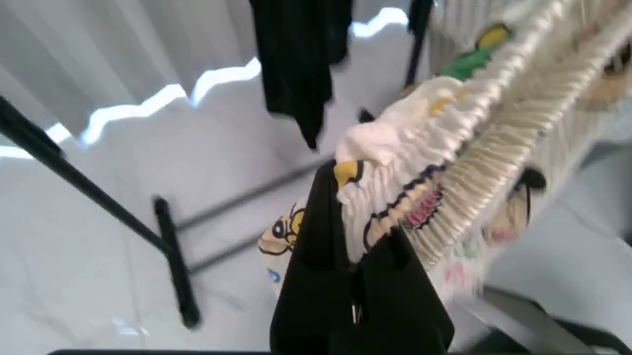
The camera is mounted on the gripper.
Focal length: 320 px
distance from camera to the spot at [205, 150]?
Maybe 106.7 cm.
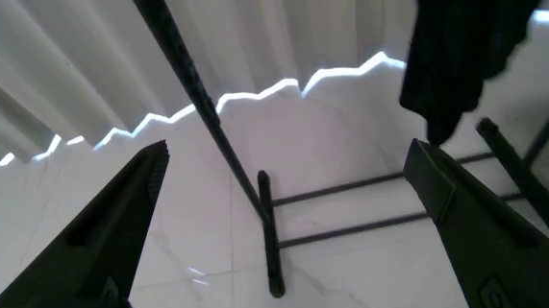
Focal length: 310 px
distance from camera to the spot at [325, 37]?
Maybe 112.4 cm.
